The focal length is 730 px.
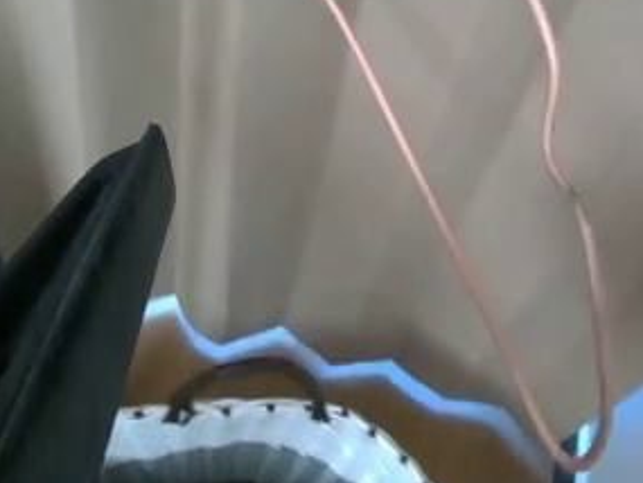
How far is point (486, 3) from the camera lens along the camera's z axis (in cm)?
63.9

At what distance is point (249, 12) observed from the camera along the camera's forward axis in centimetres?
68.4

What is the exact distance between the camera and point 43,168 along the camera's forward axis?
96.9 centimetres

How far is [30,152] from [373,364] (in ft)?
2.021

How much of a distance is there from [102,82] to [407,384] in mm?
710

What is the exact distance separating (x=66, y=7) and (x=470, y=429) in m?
0.893

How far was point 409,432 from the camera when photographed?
1.209m

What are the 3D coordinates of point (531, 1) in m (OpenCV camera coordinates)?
(0.186, -0.214, 0.631)

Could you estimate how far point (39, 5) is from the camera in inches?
28.60

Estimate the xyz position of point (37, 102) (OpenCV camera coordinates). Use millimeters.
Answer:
(-320, -158, 855)

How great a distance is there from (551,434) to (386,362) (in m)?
0.291

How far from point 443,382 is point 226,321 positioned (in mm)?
386

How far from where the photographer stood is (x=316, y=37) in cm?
69.9

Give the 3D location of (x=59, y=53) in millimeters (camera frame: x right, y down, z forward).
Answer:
(-267, -195, 771)

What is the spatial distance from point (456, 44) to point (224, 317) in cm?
63.6

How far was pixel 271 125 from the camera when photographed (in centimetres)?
82.5

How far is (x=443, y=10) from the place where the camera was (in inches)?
25.71

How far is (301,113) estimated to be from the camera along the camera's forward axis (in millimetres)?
802
